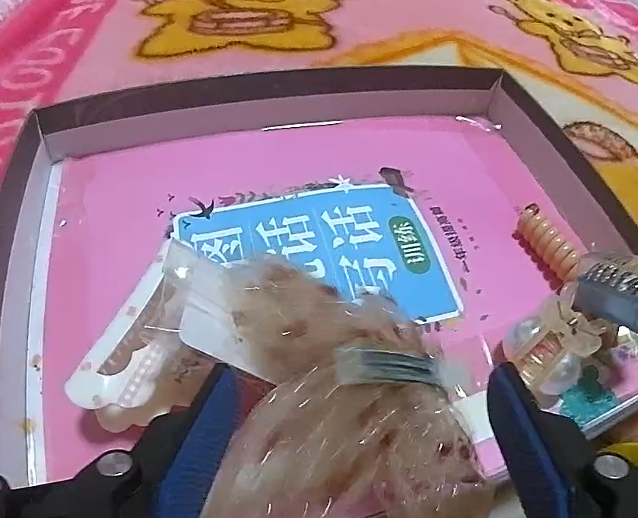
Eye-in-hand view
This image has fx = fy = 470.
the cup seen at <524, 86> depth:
Can't see any cup.
